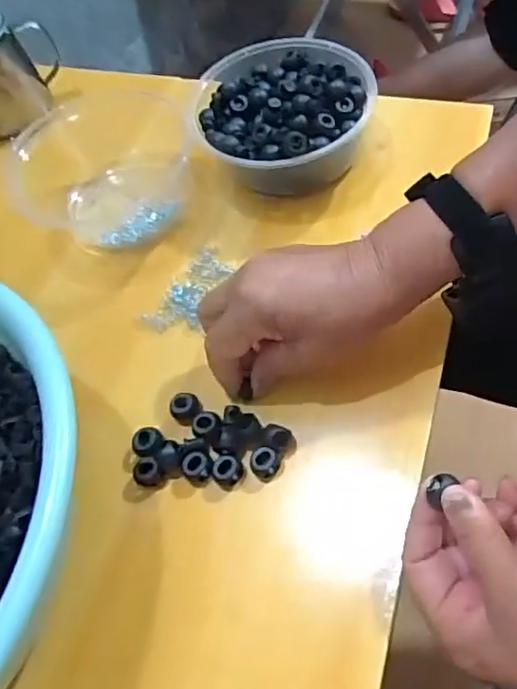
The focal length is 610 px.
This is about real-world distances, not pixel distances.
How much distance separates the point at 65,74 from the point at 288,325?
1.285 ft

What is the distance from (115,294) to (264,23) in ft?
3.50

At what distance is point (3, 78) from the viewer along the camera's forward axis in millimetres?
555

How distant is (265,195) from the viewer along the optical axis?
474 mm

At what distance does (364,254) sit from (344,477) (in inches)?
5.39

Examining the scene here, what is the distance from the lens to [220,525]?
0.37 meters

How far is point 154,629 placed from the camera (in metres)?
0.36

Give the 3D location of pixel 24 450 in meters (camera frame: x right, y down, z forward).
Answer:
(-0.114, 0.052, 0.357)

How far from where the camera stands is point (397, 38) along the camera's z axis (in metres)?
1.37

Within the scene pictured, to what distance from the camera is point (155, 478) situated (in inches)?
15.24

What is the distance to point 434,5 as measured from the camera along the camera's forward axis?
1283mm

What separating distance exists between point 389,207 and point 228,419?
206 millimetres

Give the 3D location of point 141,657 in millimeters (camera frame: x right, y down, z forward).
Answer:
(-53, 160, 354)

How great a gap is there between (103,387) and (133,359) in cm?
2.5

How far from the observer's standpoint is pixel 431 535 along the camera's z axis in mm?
307

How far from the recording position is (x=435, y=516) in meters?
0.31

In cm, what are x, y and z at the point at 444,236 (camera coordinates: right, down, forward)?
(10.4, -6.0, 31.7)
